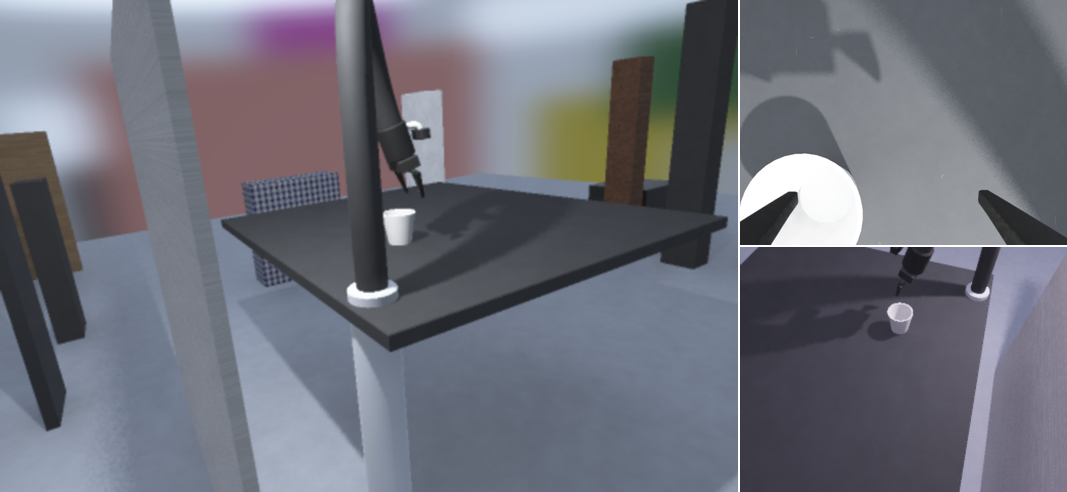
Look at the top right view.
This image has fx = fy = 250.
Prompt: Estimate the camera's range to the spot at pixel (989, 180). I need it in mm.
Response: Approx. 251 mm

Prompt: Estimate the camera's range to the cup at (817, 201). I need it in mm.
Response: Approx. 234 mm

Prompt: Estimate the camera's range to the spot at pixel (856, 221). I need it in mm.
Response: Approx. 175 mm

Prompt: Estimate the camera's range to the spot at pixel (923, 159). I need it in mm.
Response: Approx. 248 mm

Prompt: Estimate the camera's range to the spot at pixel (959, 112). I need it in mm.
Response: Approx. 255 mm

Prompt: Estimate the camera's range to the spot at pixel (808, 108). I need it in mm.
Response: Approx. 246 mm

